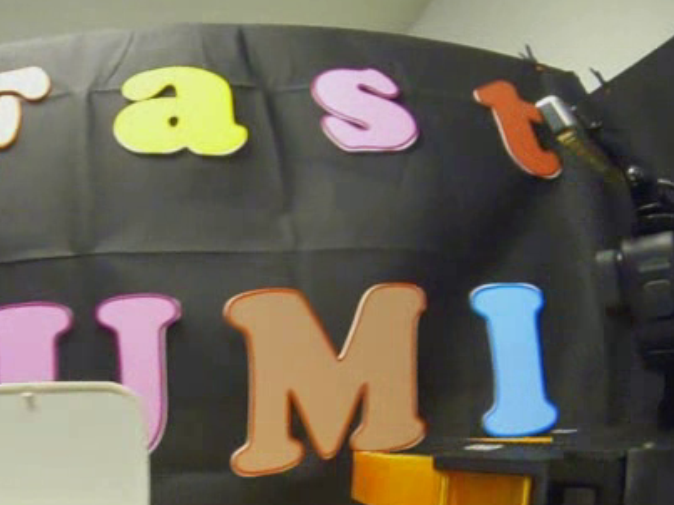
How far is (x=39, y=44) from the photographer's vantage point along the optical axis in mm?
930

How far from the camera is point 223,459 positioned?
708mm

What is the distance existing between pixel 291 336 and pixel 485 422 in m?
0.378

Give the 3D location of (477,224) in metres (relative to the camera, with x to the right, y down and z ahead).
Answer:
(0.265, -0.069, 0.966)

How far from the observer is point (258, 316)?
0.791m

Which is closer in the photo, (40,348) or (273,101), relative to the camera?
(40,348)

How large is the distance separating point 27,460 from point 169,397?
15.90 inches

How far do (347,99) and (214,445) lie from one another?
0.739 metres

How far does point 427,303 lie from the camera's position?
2.919 feet

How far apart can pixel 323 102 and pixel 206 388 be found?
0.624 metres

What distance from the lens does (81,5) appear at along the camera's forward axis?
118.4 centimetres

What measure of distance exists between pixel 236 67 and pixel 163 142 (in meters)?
0.252

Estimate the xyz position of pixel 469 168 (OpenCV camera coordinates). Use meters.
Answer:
(0.270, -0.190, 1.007)

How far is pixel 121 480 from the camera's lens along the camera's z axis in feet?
1.150

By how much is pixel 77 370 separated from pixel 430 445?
58.2cm

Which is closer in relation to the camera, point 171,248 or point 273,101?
point 171,248

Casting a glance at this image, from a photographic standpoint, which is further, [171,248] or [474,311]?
[474,311]

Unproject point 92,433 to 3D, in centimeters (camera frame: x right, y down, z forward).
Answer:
(-18.2, 15.7, 34.8)

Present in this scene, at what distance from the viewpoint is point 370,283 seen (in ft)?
2.854

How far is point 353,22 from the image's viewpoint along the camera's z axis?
132.2 centimetres

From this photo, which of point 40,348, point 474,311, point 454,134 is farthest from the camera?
point 454,134

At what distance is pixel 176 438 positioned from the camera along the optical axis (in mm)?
696

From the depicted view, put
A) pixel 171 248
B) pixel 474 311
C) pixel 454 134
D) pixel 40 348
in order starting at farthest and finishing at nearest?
pixel 454 134 > pixel 474 311 > pixel 171 248 > pixel 40 348
